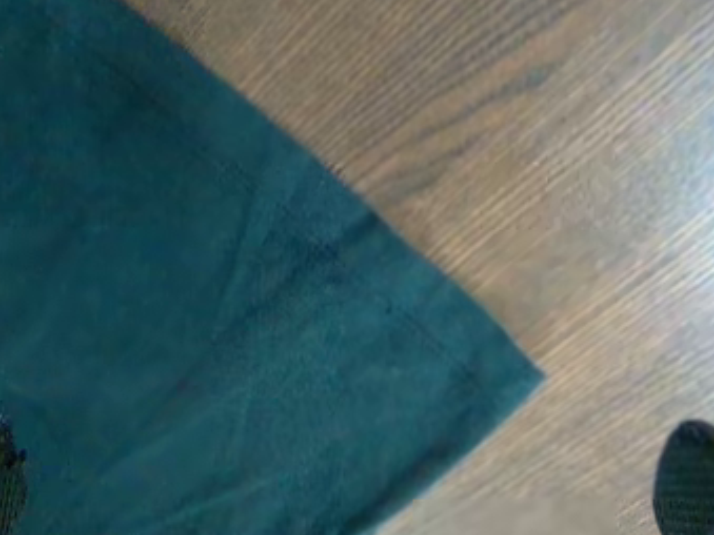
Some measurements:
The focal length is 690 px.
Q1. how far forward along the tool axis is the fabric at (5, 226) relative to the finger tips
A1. 18.0 cm

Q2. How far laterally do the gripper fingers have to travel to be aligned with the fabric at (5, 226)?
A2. left: 14.0 cm

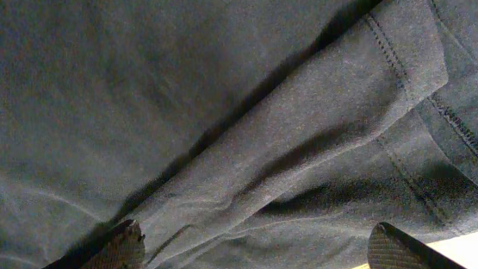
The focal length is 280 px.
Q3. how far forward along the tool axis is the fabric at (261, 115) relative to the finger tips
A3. 7.6 cm

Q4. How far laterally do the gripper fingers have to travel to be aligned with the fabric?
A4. right: 0.3 cm

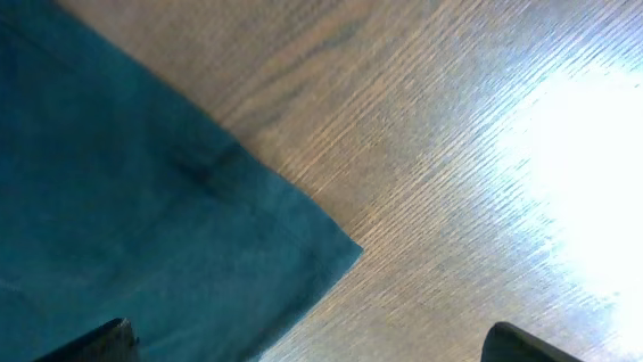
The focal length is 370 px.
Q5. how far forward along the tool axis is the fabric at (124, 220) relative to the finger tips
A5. 11.1 cm

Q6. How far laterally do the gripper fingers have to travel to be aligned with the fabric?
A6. left: 10.5 cm

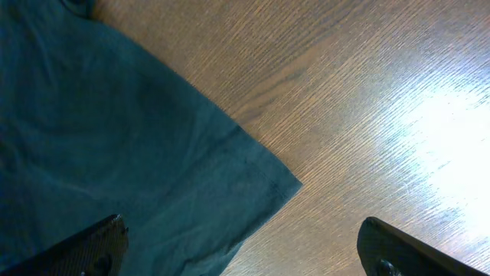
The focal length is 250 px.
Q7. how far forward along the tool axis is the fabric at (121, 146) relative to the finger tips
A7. 17.0 cm

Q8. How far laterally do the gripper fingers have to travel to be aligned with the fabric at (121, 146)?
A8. left: 13.4 cm

